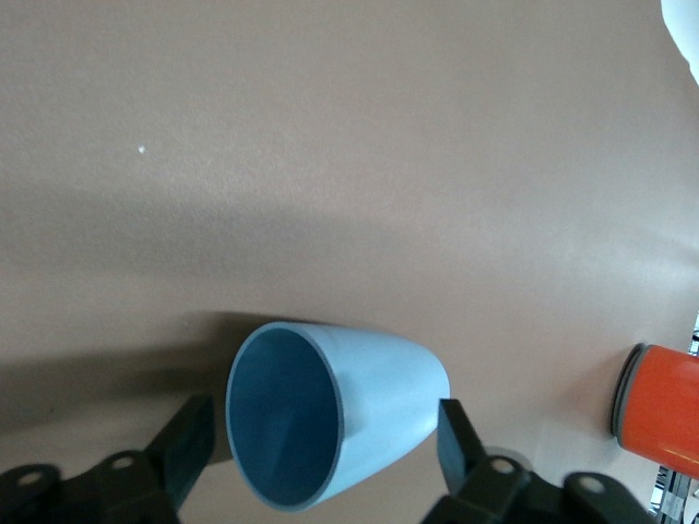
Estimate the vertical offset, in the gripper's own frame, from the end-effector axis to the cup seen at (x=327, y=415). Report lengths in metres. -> Go 0.027 m down.
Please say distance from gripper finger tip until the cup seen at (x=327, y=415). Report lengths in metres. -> The cup seen at (x=327, y=415) is 0.074 m away.
